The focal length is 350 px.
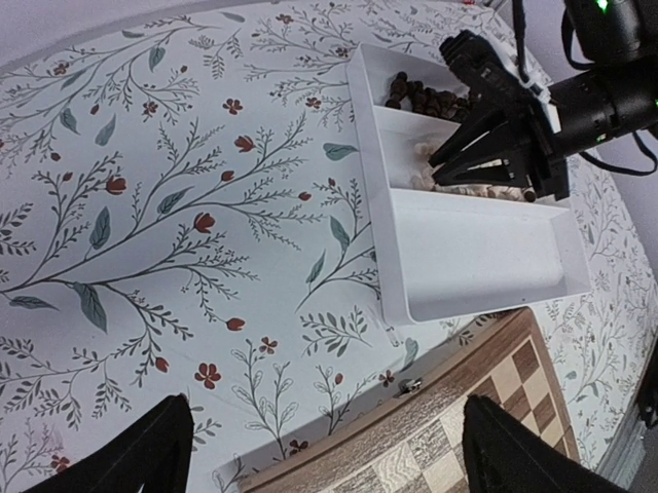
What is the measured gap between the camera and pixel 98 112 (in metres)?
0.233

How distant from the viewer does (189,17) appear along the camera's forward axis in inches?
11.50

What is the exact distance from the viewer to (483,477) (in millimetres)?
76

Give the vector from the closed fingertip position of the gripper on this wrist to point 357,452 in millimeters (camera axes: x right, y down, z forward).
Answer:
(20, 85, 106)

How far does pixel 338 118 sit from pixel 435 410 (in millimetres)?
258

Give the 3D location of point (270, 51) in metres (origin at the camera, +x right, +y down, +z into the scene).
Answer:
(-0.054, -0.187, 0.309)

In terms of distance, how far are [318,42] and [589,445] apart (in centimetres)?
57.7

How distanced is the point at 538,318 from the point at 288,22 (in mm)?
418

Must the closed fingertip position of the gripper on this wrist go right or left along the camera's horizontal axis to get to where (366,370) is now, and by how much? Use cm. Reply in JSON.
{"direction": "right", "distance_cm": 3.0}

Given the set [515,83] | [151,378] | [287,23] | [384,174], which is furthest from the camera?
[287,23]

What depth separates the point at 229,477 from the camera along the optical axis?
19.0 centimetres

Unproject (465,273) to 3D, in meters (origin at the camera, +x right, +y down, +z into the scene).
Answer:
(0.126, 0.029, 0.301)

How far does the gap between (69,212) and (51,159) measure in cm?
5.1

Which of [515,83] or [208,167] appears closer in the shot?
[515,83]

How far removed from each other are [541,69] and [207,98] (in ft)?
1.995

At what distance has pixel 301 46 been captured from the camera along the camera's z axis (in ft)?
1.064

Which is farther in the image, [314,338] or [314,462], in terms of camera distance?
[314,338]

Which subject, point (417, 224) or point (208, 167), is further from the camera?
point (417, 224)

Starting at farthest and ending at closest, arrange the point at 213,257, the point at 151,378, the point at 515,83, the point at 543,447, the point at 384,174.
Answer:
the point at 384,174
the point at 213,257
the point at 151,378
the point at 515,83
the point at 543,447

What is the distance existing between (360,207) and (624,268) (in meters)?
0.488

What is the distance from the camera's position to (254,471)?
0.646ft

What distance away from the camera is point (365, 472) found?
0.196 m

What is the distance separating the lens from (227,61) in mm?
289

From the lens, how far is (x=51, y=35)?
9.32 inches

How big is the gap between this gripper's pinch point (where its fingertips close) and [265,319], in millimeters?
145

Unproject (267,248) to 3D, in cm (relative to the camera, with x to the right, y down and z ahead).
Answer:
(-4.1, 0.5, 24.9)

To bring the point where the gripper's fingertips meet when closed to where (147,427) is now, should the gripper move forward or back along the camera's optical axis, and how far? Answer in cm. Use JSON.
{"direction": "back", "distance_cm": 2.3}
